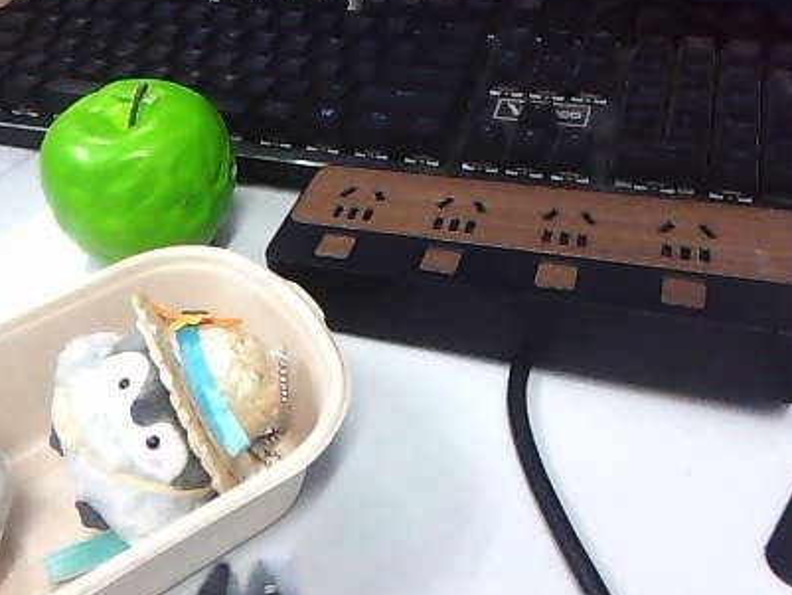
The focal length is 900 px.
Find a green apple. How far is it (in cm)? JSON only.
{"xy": [137, 167], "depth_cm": 34.9}
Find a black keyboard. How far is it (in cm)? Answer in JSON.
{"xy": [429, 76], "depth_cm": 42.5}
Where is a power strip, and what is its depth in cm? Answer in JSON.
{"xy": [550, 275], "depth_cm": 32.3}
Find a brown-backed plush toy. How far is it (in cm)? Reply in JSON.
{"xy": [166, 412], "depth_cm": 26.4}
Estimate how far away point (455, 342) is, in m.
0.341
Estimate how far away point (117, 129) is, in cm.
36.0
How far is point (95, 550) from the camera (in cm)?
28.3
